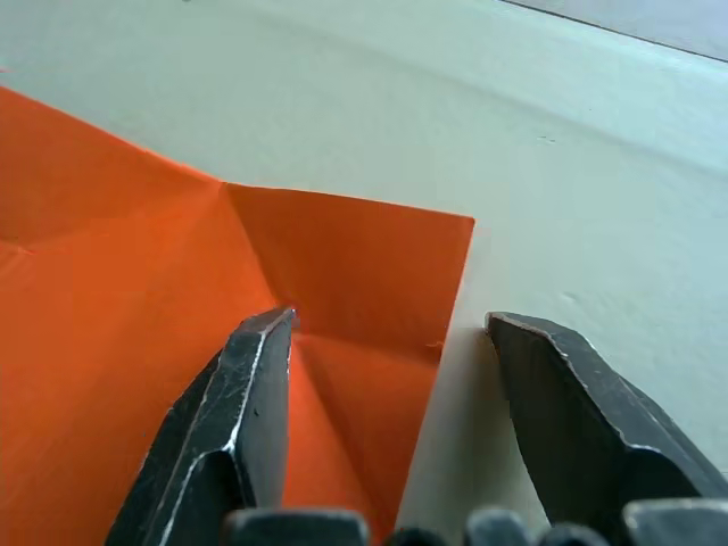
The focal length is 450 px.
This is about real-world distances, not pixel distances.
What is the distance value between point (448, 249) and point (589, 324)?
0.039 meters

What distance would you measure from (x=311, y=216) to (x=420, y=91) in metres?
0.067

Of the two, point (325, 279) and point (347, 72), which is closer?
point (325, 279)

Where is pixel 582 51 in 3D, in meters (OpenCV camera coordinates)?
(0.080, -0.081, 0.163)

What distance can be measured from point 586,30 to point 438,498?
173 millimetres

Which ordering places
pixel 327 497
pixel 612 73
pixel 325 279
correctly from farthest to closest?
pixel 612 73 > pixel 325 279 > pixel 327 497

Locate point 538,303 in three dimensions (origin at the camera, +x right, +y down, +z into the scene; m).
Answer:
(0.044, 0.008, 0.112)

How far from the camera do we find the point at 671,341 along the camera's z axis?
0.105 m

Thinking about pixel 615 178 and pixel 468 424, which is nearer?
pixel 468 424

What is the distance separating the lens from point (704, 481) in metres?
0.056

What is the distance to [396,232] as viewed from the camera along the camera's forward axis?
11.3 centimetres

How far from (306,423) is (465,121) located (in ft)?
0.346

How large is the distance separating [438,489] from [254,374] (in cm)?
5.4

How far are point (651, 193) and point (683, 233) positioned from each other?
1.5 centimetres

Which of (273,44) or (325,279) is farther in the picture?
(273,44)

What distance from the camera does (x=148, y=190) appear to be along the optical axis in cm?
12.4

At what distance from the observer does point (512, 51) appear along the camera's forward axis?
16.2cm

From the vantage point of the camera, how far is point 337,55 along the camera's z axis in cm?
16.3

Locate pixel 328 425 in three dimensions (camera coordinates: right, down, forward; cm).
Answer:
(-0.8, 3.3, 9.4)

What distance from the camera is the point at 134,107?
15.2 cm

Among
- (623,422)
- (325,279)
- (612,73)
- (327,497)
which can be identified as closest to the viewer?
(623,422)

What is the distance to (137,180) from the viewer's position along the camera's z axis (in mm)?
125

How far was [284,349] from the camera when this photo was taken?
9.0 cm
